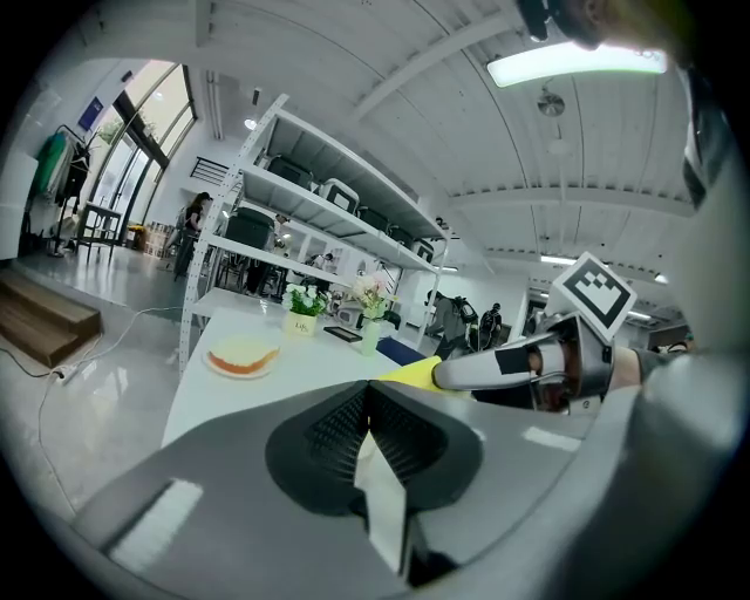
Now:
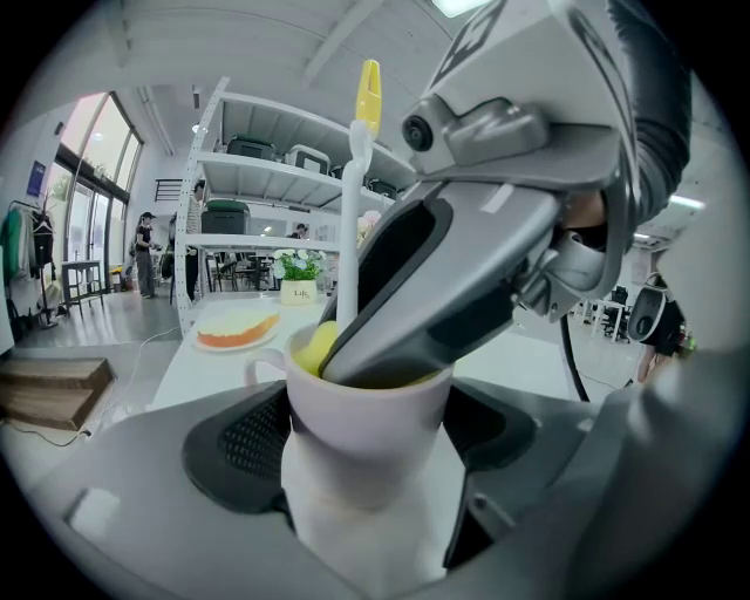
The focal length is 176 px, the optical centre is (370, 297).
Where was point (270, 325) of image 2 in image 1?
[270, 358]
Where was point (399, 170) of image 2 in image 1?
[418, 220]
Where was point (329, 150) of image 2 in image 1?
[361, 188]
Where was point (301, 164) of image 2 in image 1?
[332, 198]
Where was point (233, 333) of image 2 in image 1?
[241, 364]
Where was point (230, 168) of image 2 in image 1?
[267, 184]
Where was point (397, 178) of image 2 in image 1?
[415, 227]
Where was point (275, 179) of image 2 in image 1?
[305, 205]
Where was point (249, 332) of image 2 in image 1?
[253, 365]
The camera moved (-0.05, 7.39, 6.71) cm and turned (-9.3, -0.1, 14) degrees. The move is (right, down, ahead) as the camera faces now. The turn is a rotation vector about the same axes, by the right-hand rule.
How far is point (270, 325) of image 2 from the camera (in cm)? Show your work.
Match in image 1: (270, 358)
Lens distortion: too large to triangulate
Depth by eye ≈ 30.0 cm
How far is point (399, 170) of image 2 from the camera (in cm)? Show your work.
Match in image 1: (418, 220)
Lens distortion: too large to triangulate
Depth by eye ≈ 143.7 cm
